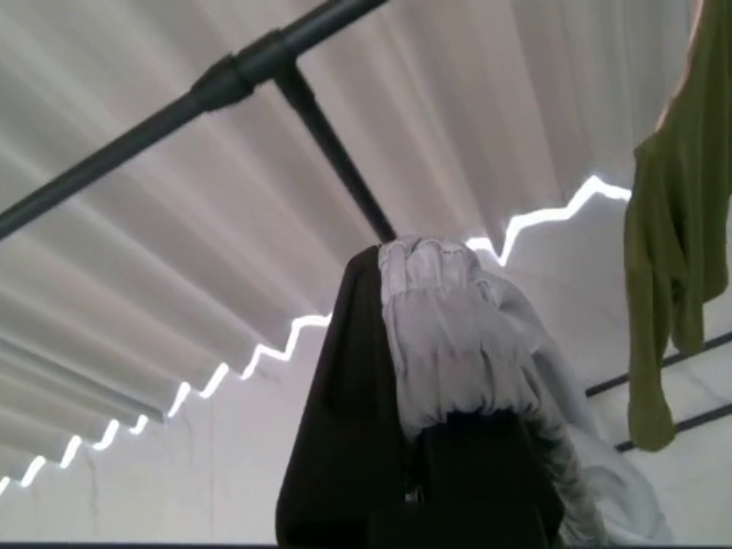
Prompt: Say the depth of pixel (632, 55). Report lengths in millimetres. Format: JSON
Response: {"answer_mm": 1161}

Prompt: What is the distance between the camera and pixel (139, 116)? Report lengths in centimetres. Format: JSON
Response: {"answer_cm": 99.5}

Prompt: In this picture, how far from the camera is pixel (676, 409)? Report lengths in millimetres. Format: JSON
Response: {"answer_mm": 1105}

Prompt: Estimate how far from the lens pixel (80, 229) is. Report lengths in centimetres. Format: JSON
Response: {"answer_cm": 115.8}

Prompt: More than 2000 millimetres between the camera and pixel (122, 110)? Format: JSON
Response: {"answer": false}

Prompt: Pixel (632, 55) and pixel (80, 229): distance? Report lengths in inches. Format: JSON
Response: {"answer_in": 53.8}

